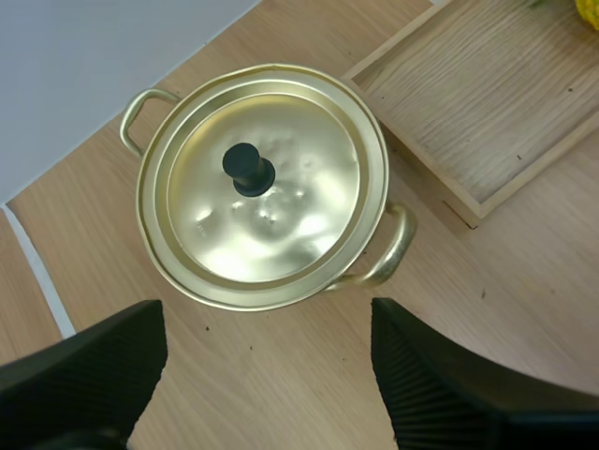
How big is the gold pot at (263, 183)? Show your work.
Real size ≈ 16.7 cm
Edges: (138, 214), (386, 160)
Size in pixels = √((386 - 138)² + (214 - 160)²) = 254 px
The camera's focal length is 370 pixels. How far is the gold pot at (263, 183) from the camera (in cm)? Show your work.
Distance from the camera = focal length · real size / size in pixels = 370 · 16.7 / 254 = 24.3 cm
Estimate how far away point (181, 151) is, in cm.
25.7
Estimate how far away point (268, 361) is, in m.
0.28
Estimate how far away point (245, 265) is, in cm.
22.6
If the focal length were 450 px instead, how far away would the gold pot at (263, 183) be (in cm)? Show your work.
Distance from the camera = focal length · real size / size in pixels = 450 · 16.7 / 254 = 29.6 cm
